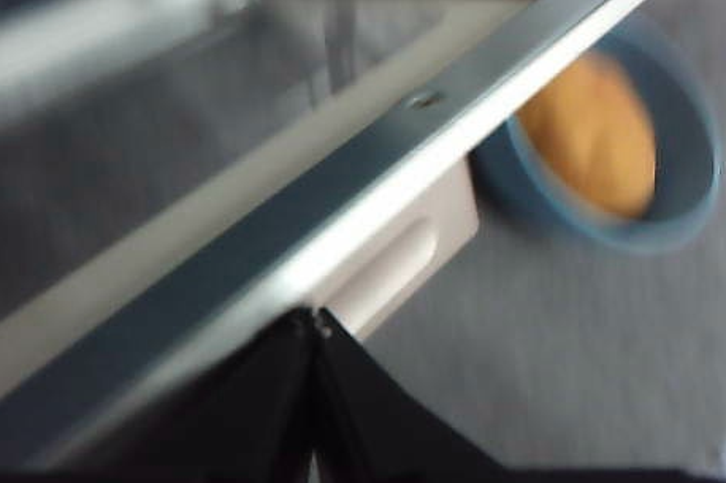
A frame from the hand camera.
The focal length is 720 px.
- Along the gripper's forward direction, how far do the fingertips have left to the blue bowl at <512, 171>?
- 20.2cm
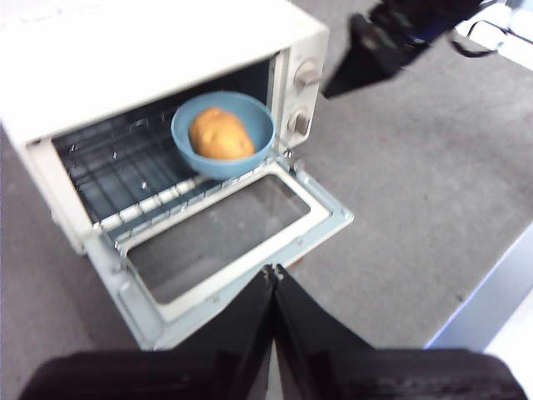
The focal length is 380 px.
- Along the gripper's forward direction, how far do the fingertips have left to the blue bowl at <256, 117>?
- 37.4cm
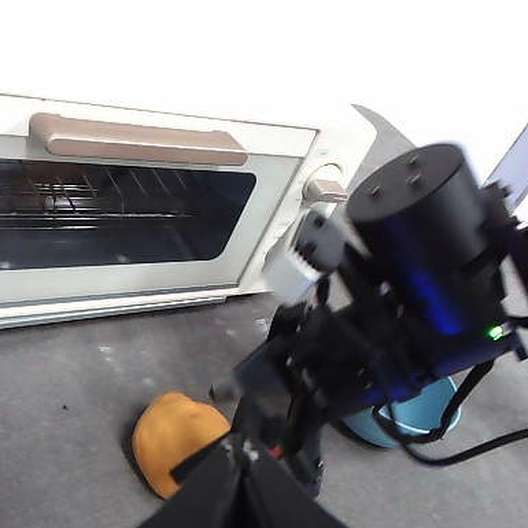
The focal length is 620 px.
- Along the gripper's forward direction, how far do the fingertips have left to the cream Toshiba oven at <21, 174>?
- 27.6cm
